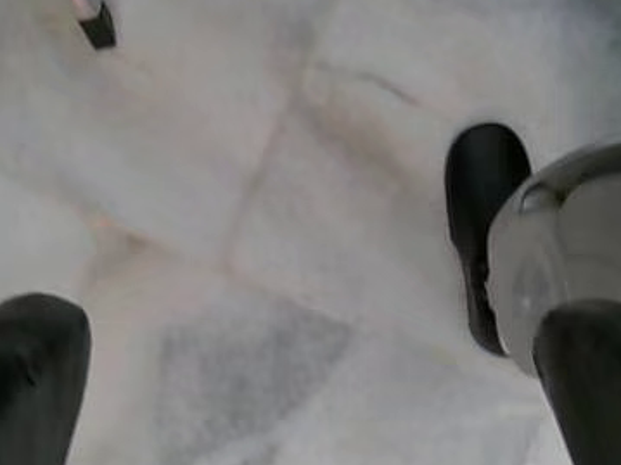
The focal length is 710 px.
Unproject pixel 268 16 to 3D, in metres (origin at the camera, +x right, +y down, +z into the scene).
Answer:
(-0.036, -0.182, 0.611)

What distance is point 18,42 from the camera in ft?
2.09

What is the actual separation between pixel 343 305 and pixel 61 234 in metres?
0.27

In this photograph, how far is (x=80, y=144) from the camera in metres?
0.64

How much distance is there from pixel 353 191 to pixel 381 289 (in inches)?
3.45

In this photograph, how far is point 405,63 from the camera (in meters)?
0.60

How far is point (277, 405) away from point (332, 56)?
0.31 metres

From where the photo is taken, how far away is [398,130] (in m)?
0.60

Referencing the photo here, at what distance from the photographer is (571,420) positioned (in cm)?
9.5

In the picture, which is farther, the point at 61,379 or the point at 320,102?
the point at 320,102

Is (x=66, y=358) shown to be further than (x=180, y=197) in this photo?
No

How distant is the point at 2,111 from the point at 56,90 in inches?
2.21

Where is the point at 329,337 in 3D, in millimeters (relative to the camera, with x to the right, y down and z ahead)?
(16, 93, 621)

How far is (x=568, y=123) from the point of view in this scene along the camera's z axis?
58.9 centimetres

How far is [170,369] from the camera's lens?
25.11 inches

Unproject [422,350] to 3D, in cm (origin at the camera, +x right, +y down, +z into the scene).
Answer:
(9.6, 10.2, 61.2)

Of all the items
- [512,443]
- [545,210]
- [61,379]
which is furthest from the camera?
[512,443]

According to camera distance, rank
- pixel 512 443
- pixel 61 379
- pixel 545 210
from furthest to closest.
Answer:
pixel 512 443, pixel 545 210, pixel 61 379

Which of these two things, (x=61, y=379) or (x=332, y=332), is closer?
(x=61, y=379)

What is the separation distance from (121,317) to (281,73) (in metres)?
0.26

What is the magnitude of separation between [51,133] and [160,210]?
122 mm

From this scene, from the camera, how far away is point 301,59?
24.02 inches

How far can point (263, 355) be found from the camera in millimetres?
628
